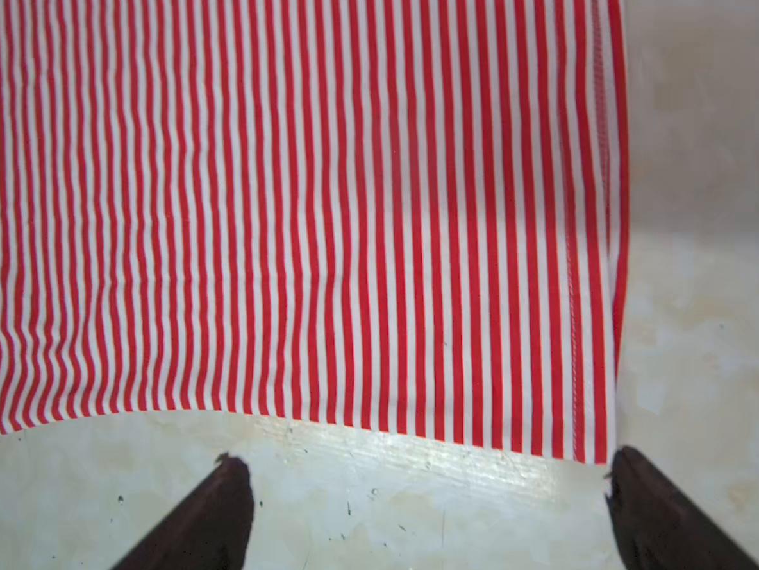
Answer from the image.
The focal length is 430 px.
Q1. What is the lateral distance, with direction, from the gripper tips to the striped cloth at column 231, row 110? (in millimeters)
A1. 115 to the left

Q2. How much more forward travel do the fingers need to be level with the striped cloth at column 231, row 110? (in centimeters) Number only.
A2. 18.0

